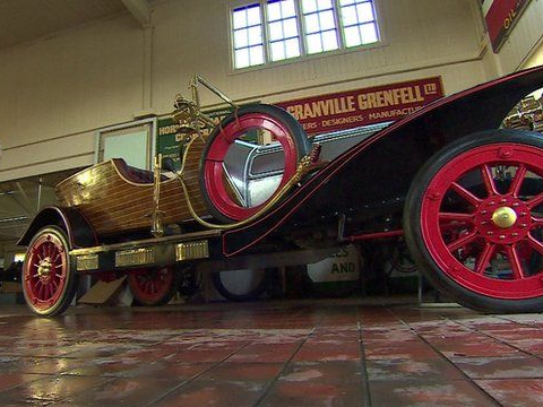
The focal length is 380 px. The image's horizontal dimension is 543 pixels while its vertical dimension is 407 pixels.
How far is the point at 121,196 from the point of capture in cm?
297

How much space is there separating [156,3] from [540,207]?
7.58 metres

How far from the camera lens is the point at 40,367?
979mm

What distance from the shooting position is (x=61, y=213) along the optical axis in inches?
124

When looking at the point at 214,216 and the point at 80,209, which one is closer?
the point at 214,216

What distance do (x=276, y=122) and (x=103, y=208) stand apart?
174cm

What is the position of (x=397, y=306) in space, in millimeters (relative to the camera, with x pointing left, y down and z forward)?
(-783, 648, 2407)

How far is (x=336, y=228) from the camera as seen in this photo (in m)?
2.48

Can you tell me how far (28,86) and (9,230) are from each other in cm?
420

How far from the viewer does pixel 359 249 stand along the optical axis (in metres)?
3.93

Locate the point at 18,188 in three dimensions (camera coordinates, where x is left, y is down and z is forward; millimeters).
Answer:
(5506, -332, 7839)

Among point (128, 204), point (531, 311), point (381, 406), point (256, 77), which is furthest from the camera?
point (256, 77)

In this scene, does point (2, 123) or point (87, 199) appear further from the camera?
point (2, 123)

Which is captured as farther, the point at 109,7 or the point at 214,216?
the point at 109,7

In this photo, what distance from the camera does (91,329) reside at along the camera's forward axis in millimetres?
1940

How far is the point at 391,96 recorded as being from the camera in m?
5.71

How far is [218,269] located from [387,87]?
411 cm

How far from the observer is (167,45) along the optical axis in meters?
7.08

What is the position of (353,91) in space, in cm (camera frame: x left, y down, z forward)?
(-125, -173, 588)

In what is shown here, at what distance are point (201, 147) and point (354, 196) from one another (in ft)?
3.77

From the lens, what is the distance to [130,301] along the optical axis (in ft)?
15.0

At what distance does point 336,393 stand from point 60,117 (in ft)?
27.2

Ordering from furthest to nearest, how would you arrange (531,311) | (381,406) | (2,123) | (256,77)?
(2,123) → (256,77) → (531,311) → (381,406)
